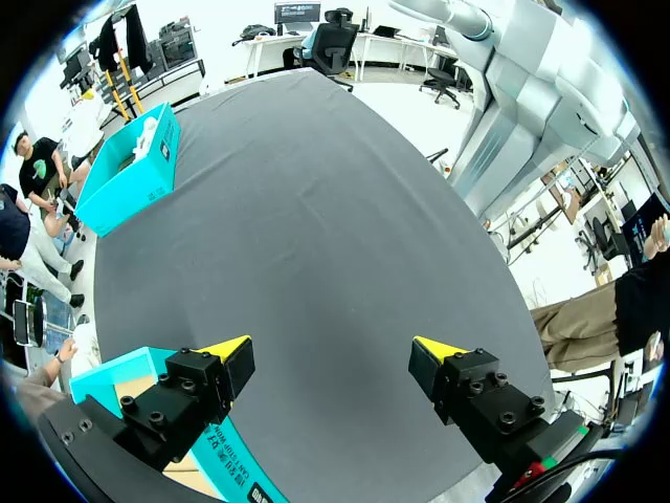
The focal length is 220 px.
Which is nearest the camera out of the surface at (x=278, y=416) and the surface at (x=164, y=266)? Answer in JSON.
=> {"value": "surface at (x=278, y=416)"}
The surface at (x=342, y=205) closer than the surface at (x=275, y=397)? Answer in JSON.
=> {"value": false}
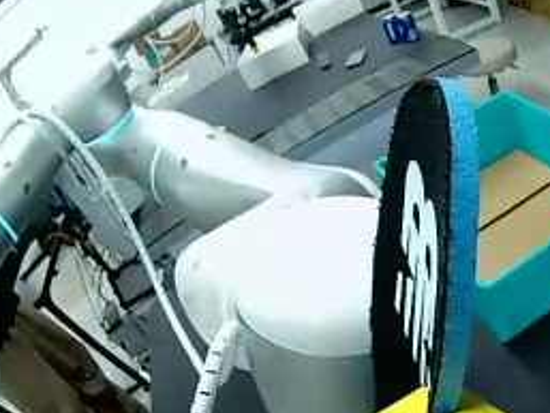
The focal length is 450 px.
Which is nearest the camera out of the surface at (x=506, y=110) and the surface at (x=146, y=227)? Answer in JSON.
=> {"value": "surface at (x=506, y=110)"}
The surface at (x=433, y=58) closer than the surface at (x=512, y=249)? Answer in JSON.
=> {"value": false}
